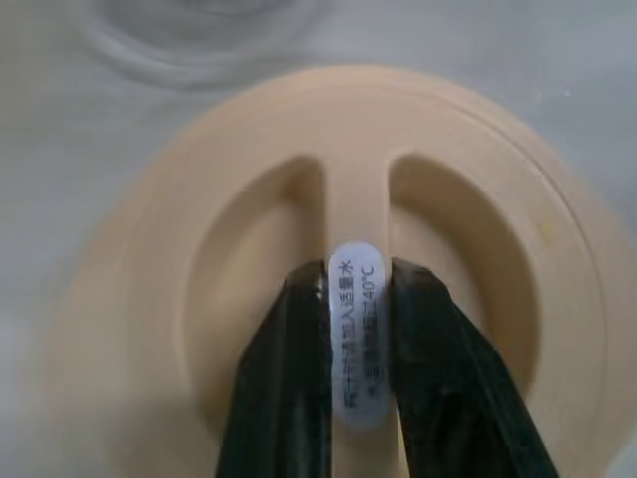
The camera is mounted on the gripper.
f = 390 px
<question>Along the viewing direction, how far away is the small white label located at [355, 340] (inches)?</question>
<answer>3.2 in</answer>
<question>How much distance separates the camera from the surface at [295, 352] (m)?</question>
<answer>0.065 m</answer>
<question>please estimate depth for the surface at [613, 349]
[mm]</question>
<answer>94 mm</answer>
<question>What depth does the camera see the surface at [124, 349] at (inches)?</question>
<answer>3.5 in</answer>
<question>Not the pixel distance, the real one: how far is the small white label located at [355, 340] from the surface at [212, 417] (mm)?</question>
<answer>35 mm</answer>
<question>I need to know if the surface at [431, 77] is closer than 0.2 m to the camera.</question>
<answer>yes</answer>
